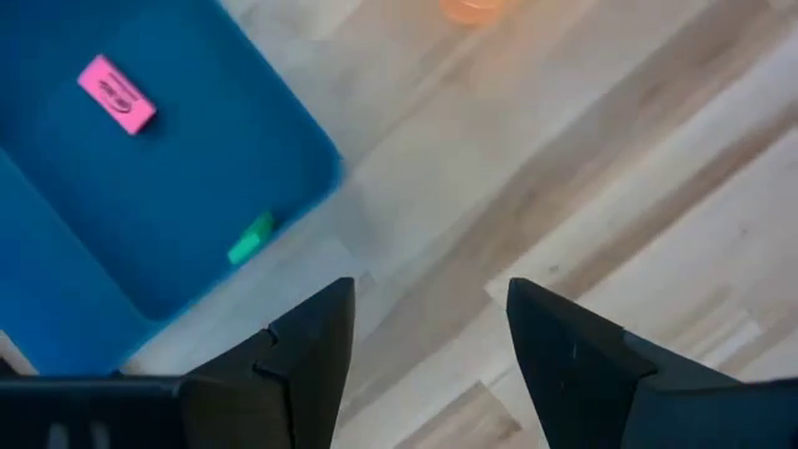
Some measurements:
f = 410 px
**Question:** Gripper-to-pink eraser at (x=116, y=95) alignment offset, please. Measure in cm.
**Answer:** 18.1 cm left; 4.9 cm up

**Question:** Must the jaws be moved left so they line up with the green eraser at (x=251, y=237)?
**Answer:** yes

